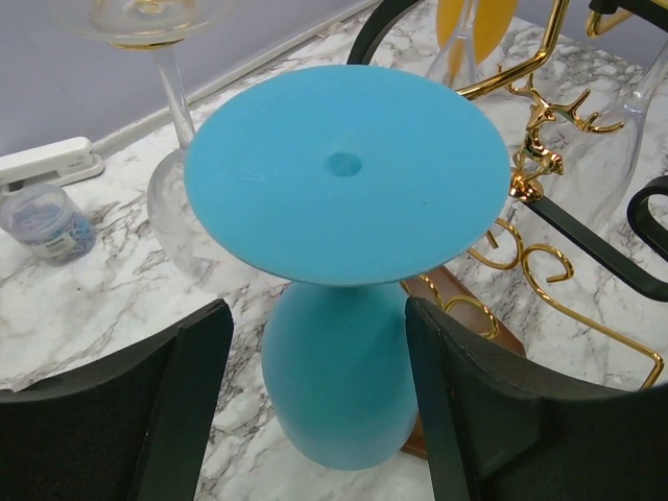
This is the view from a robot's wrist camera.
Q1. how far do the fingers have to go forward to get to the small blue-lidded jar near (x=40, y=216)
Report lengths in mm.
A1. Still 183 mm.

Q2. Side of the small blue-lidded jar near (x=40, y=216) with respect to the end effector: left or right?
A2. Confirmed: left.

